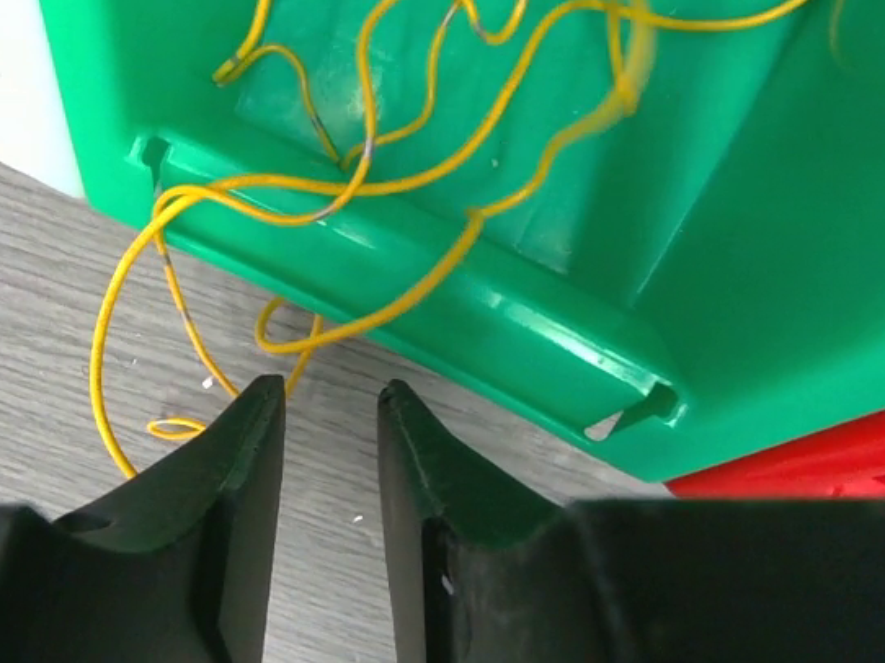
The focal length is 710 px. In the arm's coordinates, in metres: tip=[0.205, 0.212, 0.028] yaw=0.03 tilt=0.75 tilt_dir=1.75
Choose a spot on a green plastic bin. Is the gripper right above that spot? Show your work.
Green plastic bin: pixel (760, 271)
Going straight down, the gripper lands at: (338, 374)
Gap right in the picture: about 0.073 m
Gap up in the picture: about 0.029 m
Picture right, in the arm's axes = (cos(yaw), sin(yaw)) = (cos(0.03), sin(0.03)) = (1.000, 0.030)
Picture up, in the arm's axes = (-sin(yaw), cos(yaw)) = (-0.030, 1.000)
Move = gap right * picture right + gap up * picture up = 0.073 * (1.000, 0.030) + 0.029 * (-0.030, 1.000) = (0.072, 0.031) m
Target = tip + move = (0.205, 0.212) + (0.072, 0.031) = (0.277, 0.243) m
Distance to move = sqrt(0.072^2 + 0.031^2) = 0.078 m
Lined up (within 0.02 m)? 0.078 >= 0.02, so no
